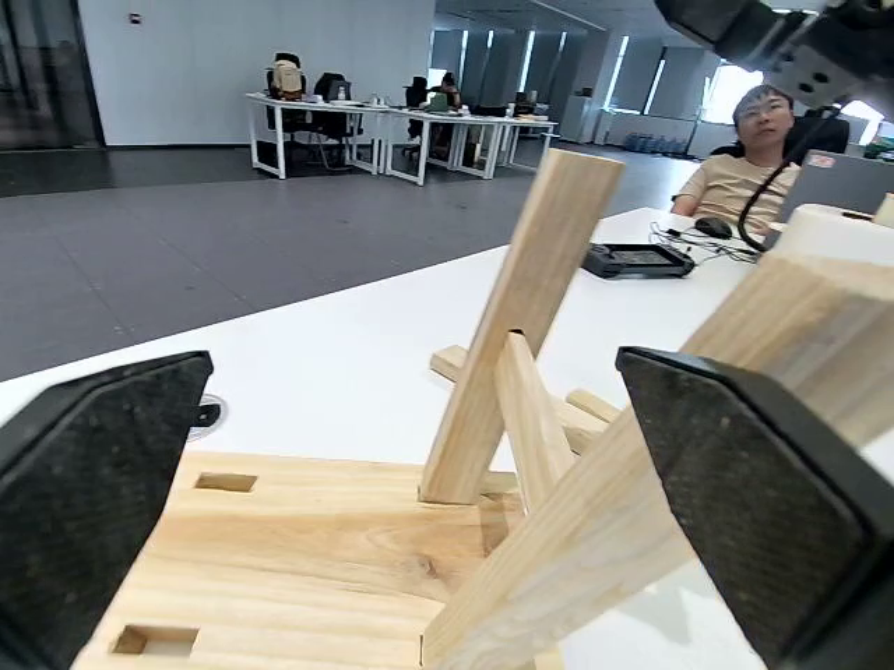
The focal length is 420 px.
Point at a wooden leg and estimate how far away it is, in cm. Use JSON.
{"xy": [573, 189], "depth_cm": 19.4}
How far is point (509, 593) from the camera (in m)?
0.14
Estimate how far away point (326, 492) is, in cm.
26.9
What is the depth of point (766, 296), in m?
0.07
